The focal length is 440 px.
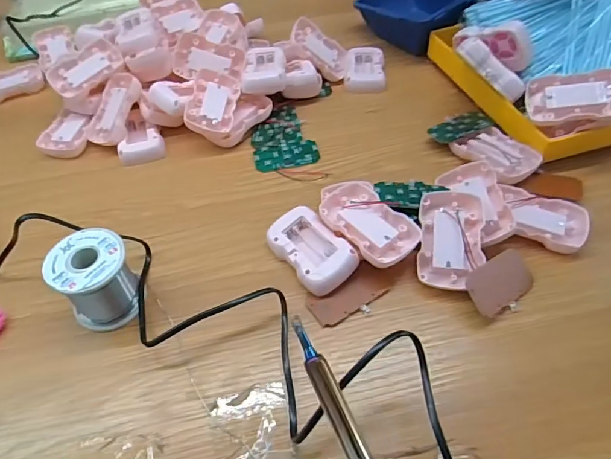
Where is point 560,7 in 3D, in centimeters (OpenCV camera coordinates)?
(29.5, -25.7, 53.0)

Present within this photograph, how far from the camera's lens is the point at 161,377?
1.141ft

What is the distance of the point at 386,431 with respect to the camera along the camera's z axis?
32.5cm

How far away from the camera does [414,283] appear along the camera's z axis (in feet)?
1.31

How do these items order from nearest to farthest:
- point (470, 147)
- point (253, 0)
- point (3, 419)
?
1. point (3, 419)
2. point (470, 147)
3. point (253, 0)

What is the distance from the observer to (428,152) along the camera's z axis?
0.50 meters

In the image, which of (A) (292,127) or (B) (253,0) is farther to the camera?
(B) (253,0)

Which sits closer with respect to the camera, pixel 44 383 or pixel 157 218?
pixel 44 383

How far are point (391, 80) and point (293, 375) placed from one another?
0.41 metres

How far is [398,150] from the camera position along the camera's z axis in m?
0.50

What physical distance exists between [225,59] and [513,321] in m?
0.43

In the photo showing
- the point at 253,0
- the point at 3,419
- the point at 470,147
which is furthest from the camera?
the point at 253,0

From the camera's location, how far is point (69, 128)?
1.717ft

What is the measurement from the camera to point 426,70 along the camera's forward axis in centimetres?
61.1

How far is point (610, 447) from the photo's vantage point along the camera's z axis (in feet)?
1.05

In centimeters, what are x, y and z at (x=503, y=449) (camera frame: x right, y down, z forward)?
(13.7, 15.2, 31.6)

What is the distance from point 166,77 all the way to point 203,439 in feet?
1.39

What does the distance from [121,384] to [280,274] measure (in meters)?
0.16

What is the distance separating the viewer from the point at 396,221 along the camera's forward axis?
1.336ft

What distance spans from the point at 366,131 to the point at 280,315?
0.857 feet

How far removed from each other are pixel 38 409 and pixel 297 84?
43.2cm

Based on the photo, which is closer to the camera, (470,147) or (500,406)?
(500,406)

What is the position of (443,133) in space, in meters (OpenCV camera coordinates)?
(0.152, -0.106, 0.500)
